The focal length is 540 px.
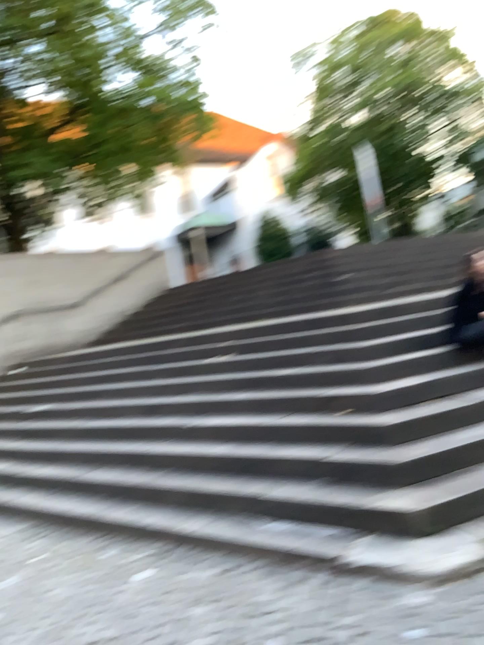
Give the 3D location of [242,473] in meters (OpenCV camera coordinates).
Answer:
(0.01, 1.15, 3.94)

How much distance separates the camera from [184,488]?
4.14 meters

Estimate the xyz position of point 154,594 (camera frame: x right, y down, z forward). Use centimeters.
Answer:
(-47, 151, 293)

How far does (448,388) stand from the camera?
4047 millimetres

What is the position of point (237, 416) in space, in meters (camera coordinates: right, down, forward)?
(-0.03, 0.85, 4.61)

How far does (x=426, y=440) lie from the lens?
136 inches

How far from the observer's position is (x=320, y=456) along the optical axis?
12.0 feet

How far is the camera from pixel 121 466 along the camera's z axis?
474 cm

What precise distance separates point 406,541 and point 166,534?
1610 millimetres

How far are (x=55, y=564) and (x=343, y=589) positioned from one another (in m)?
2.00

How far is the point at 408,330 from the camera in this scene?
4.95 m

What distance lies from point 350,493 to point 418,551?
0.58 meters

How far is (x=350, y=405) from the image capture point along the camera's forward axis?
13.5 ft

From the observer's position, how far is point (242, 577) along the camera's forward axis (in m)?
2.92

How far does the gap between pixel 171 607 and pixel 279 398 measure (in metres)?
2.10

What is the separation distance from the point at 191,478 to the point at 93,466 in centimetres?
116

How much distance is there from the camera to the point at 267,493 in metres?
3.62
